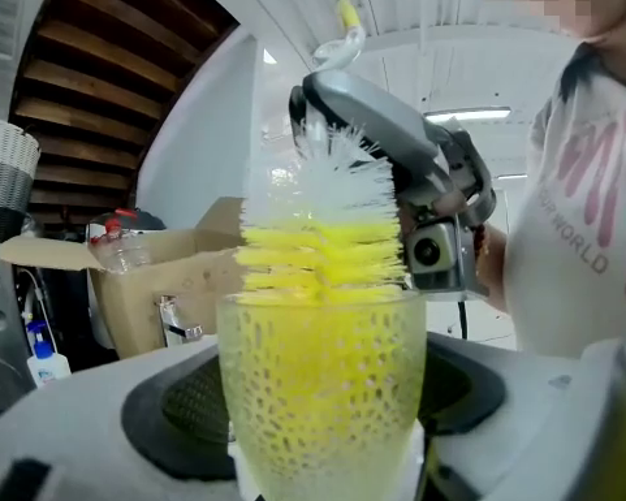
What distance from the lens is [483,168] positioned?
0.384 feet

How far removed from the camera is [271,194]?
72 mm

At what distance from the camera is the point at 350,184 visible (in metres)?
0.072

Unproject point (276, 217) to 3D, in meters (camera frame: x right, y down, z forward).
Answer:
(-0.013, -0.012, 0.071)

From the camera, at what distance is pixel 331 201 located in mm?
70

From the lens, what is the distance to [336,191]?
7.1 cm

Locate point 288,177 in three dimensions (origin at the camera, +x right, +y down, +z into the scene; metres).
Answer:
(-0.010, -0.028, 0.072)

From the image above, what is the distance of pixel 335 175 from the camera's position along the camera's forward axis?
7.1 centimetres

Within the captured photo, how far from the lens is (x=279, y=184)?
0.072 metres

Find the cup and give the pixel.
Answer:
(320, 420)

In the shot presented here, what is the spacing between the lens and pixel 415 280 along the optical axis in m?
0.134
